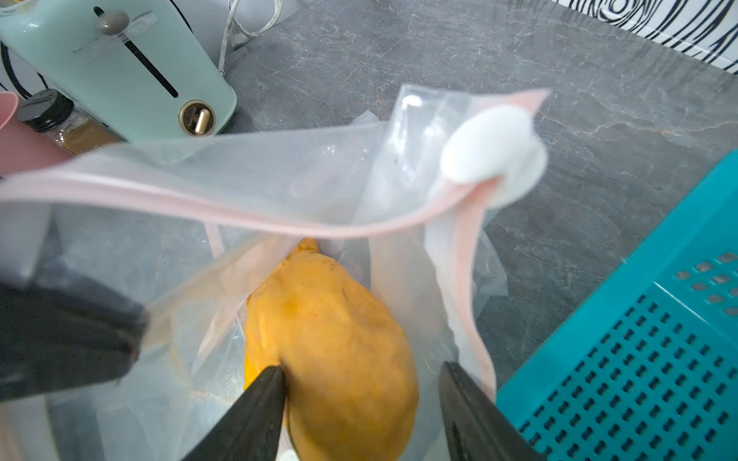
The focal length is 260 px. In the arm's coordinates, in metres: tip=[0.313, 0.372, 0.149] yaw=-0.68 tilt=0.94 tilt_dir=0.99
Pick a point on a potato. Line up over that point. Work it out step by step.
Potato: at (331, 319)
Where the gripper would land: (363, 376)
Gap right in the image: about -0.010 m
Gap up in the image: about 0.017 m
Image right, in the arm's axes = (cos(yaw), sin(yaw)) = (cos(-0.68), sin(-0.68)) = (0.778, -0.629)
Image up, in the arm's axes = (-sin(yaw), cos(yaw)) = (0.629, 0.778)
Move = gap right * image right + gap up * image up = -0.010 * (0.778, -0.629) + 0.017 * (0.629, 0.778) = (0.003, 0.020) m
New position = tip + move = (0.313, 0.372) + (0.003, 0.020) = (0.316, 0.392) m
Length of the move = sqrt(0.003^2 + 0.020^2) = 0.02022 m
Lined up to begin with (within 0.02 m)? 0.02022 >= 0.02, so no
